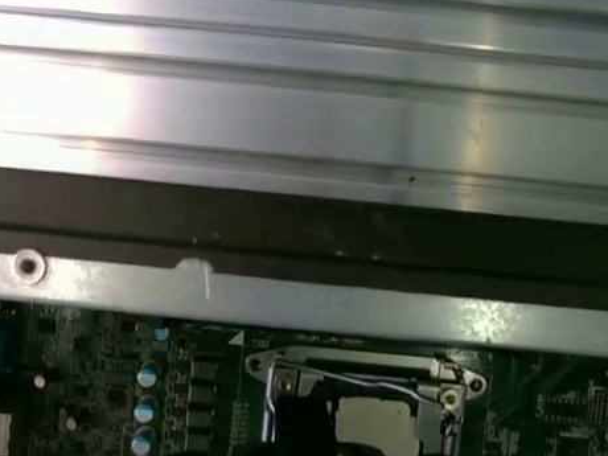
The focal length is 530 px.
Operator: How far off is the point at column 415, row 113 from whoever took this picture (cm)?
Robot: 24.9 cm
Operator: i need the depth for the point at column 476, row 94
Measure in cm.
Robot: 25.0 cm
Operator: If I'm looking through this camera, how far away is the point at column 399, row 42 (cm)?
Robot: 24.3 cm
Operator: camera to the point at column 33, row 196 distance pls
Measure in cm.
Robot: 6.9 cm
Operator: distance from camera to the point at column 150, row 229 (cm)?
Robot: 7.0 cm
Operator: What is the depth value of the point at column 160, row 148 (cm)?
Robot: 24.1 cm
